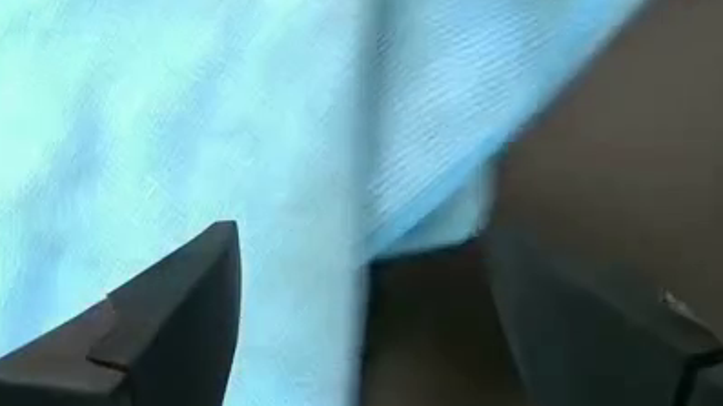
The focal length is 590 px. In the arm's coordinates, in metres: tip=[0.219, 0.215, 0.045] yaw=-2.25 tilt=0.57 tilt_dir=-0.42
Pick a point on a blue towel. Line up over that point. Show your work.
Blue towel: pixel (270, 60)
Going straight down, the gripper lands at: (379, 263)
Gap right in the image ≈ -0.026 m
Gap up in the image ≈ 0.051 m
Image right, in the arm's axes = (cos(yaw), sin(yaw)) = (cos(-2.25), sin(-2.25)) = (-0.628, -0.778)
Image up, in the arm's axes = (-sin(yaw), cos(yaw)) = (0.778, -0.628)
Move = gap right × image right + gap up × image up = -0.026 × (-0.628, -0.778) + 0.051 × (0.778, -0.628) = (0.056, -0.012) m
Target = tip + move = (0.219, 0.215) + (0.056, -0.012) = (0.275, 0.203) m
Length of the move = √(0.056² + (-0.012)²) = 0.057 m
Lined up before moving (within 0.02 m)? 0.057 ≥ 0.02, so no
